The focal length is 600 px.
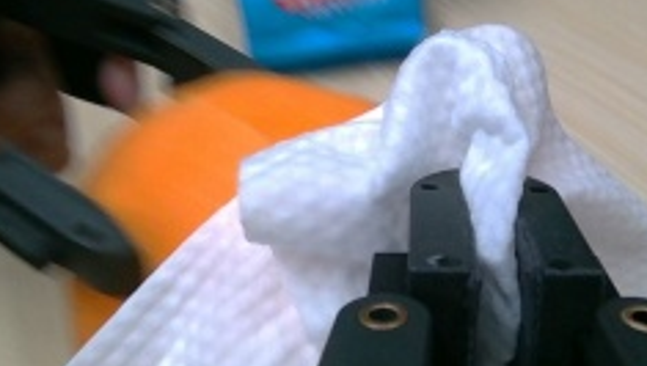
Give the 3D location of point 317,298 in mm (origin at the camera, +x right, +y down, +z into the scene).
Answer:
(-1, 19, 101)

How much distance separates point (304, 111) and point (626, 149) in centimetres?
23.2

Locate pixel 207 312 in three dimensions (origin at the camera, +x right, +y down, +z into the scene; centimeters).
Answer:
(-2.0, 2.2, 10.9)

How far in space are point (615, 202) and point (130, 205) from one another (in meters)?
0.095

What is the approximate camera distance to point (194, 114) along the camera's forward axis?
136 mm

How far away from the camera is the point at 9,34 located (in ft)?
0.643

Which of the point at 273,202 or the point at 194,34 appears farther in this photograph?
the point at 194,34

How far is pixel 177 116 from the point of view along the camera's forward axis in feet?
0.457

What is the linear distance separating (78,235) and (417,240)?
0.190 feet

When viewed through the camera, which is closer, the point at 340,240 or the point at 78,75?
the point at 340,240

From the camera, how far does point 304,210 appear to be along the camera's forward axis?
9.5 centimetres

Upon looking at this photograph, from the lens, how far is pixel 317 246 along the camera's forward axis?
0.318 feet

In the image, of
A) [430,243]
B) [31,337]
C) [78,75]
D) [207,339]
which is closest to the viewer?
[430,243]

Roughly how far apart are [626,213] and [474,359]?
0.046 m

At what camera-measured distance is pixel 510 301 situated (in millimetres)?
82

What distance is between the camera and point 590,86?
34.2 cm

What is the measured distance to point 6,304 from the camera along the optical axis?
0.282 meters

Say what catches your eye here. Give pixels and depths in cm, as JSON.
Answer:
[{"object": "wipe", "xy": [469, 141], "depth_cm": 9.9}]
